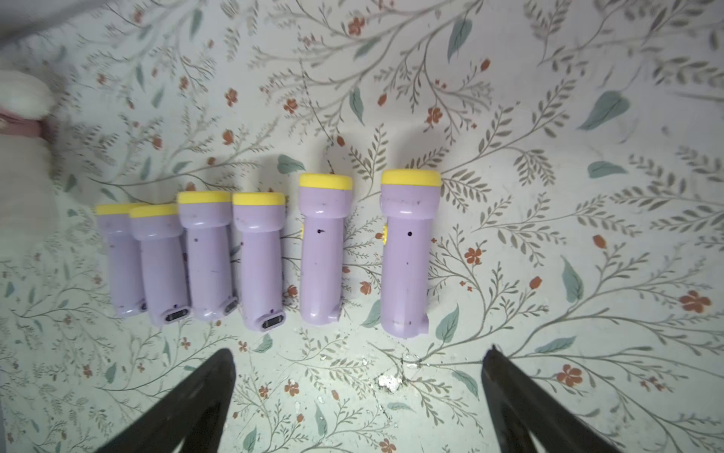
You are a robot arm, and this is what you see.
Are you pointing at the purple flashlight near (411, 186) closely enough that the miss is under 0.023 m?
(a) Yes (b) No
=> (b)
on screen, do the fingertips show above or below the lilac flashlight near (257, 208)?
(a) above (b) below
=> (b)
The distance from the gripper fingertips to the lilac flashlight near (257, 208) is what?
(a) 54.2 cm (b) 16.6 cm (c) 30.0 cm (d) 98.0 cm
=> (b)
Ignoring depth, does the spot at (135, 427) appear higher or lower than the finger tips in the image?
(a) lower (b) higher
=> (a)
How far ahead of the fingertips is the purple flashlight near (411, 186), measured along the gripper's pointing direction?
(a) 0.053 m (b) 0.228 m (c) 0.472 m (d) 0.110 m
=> (d)
